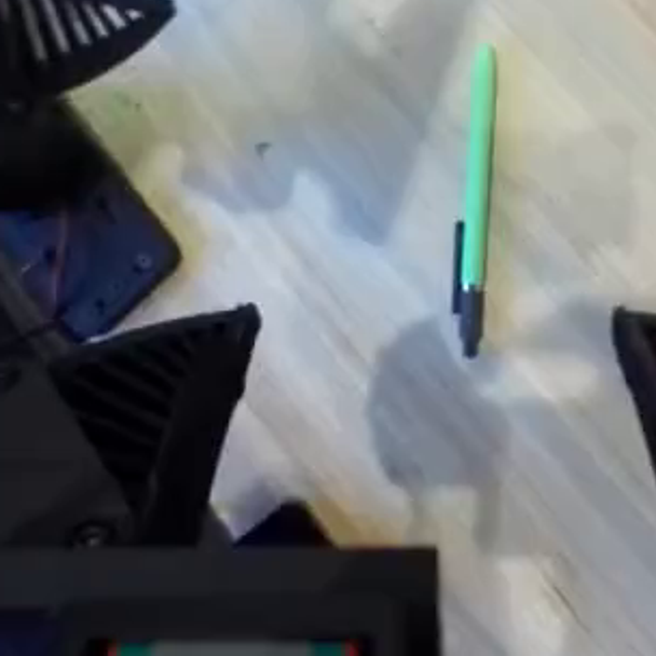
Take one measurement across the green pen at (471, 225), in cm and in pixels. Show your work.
Real size: about 14.4 cm
Opposite edges: (464, 354), (483, 46)
Size in pixels = sqrt((483 - 464)^2 + (354 - 46)^2) = 309 px
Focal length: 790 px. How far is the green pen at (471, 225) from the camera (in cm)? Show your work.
Depth = focal length * real size / size in pixels = 790 * 14.4 / 309 = 36.8 cm
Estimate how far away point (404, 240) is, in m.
0.38
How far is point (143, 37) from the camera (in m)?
0.26
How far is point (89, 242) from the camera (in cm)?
40.9
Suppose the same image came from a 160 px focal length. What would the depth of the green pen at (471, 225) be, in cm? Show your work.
Depth = focal length * real size / size in pixels = 160 * 14.4 / 309 = 7.5 cm
